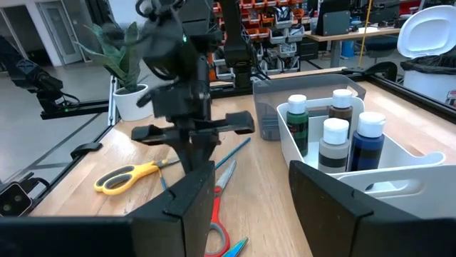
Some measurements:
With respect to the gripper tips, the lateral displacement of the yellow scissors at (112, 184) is 196 mm left.
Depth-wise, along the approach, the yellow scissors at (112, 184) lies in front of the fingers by 219 mm.
